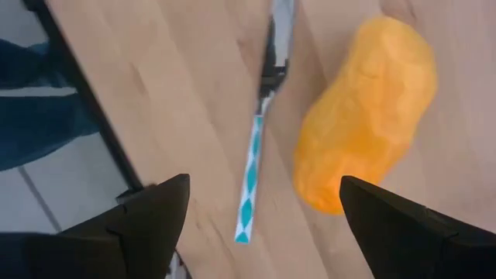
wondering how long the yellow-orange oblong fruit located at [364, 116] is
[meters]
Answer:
0.109 meters
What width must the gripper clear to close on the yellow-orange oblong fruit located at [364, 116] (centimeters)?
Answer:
5.5 centimeters
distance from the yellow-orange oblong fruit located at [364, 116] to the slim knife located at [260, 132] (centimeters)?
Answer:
8.2 centimeters
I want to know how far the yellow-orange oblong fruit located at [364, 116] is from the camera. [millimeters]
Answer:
131 millimeters
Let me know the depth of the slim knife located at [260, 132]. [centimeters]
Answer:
19.5 centimeters
